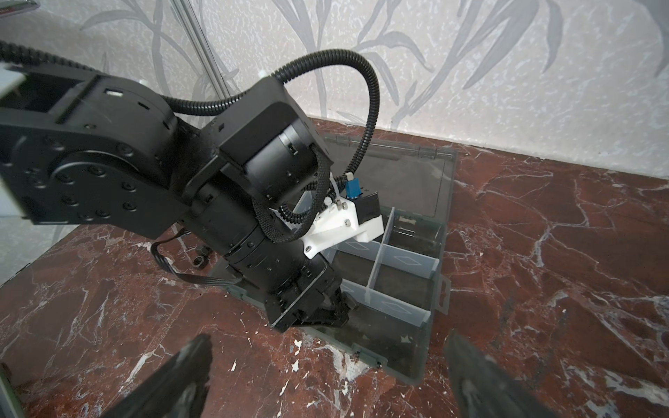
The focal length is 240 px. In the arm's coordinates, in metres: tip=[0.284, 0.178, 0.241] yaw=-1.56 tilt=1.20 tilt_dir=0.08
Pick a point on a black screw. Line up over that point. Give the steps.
Black screw: at (94, 169)
Where the gripper would land: (357, 401)
Gap right in the image ≈ -0.099 m
Gap up in the image ≈ 0.063 m
Image right, in the arm's axes = (cos(yaw), sin(yaw)) = (cos(-1.56), sin(-1.56)) = (0.011, -1.000)
Image up, in the arm's axes = (-sin(yaw), cos(yaw)) = (1.000, 0.011)
Move = gap right × image right + gap up × image up = -0.099 × (0.011, -1.000) + 0.063 × (1.000, 0.011) = (0.062, 0.100) m
New position = tip + move = (0.284, 0.178) + (0.062, 0.100) = (0.346, 0.278) m
Distance to move = √(0.062² + 0.100²) = 0.118 m
Lined up before the move (within 0.02 m)? 0.118 ≥ 0.02, so no
